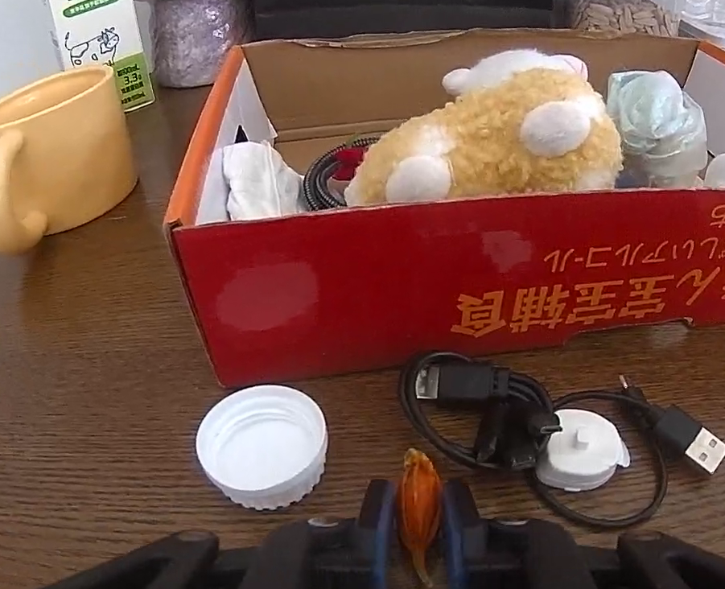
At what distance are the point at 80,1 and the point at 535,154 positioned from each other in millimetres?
427

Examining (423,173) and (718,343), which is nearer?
(423,173)

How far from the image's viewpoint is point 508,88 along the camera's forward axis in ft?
0.66

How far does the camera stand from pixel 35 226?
30.9 cm

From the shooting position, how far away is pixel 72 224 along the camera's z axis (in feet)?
1.10

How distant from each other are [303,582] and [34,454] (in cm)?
17.5

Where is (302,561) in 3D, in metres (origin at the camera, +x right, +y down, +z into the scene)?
(-0.010, 0.039, 0.083)

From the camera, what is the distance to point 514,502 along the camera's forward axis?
173 mm

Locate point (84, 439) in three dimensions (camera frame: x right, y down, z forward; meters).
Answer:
(-0.108, 0.053, 0.208)

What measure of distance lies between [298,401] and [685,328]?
163 millimetres

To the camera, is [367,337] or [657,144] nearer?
[367,337]

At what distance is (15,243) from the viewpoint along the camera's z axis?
28.9 cm

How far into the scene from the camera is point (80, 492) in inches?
7.42

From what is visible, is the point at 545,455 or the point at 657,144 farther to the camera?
the point at 657,144

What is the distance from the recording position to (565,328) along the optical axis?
0.714 feet

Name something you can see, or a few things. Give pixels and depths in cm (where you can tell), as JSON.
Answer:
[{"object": "small orange pod-shaped trinket", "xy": [421, 518]}, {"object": "white bottle cap", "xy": [262, 446], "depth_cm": 17.9}, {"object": "yellow-and-white plush toy", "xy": [496, 148], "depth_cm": 19.8}, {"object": "white puck", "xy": [580, 454], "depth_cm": 17.3}, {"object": "yellow mug", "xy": [53, 164], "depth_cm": 30.8}, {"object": "red cardboard box", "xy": [504, 301], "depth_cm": 20.4}]

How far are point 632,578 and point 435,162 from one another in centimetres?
15.2

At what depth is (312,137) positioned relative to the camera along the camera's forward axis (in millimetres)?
395
